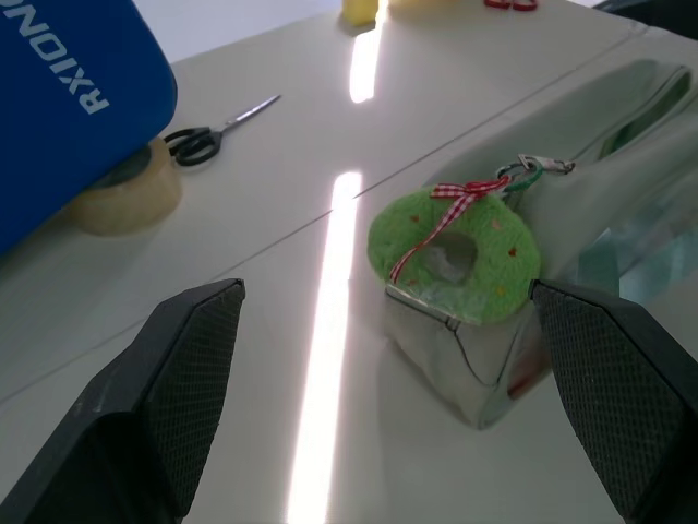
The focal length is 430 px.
camera range to the spot at pixel (381, 229) (cm) = 20.5
nearer to lens (the spot at pixel (624, 144) / the spot at pixel (374, 195)) = spot at pixel (624, 144)
distance camera to the spot at pixel (335, 214) (cm) = 40.2
the spot at pixel (550, 225) depth (cm) = 18.6
sensor-to-spot at pixel (340, 503) distance (cm) = 24.4
direct distance the spot at pixel (381, 229)–the spot at pixel (335, 214) (cm) = 20.1
measured depth of the spot at pixel (321, 419) (cm) = 27.8
